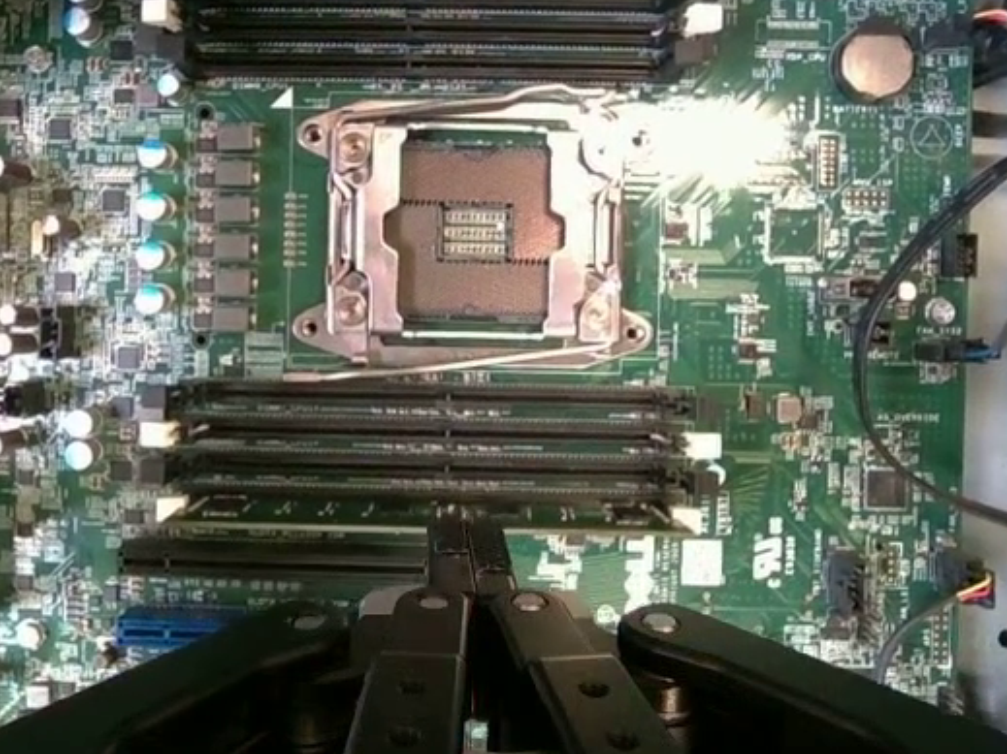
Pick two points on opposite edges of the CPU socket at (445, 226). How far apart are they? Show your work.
Real span ≈ 8.1 cm
Opposite edges: (330, 226), (619, 226)
Span in pixels = 619 - 330 = 289 px
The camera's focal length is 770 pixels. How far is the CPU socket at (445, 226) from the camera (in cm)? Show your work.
Distance = focal length * real span / span in pixels = 770 * 8.1 / 289 = 21.6 cm
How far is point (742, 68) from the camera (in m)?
0.217
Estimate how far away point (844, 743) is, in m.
0.077
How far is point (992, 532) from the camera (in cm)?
21.8
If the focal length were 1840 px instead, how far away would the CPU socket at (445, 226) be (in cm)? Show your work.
Distance = focal length * real span / span in pixels = 1840 * 8.1 / 289 = 51.6 cm
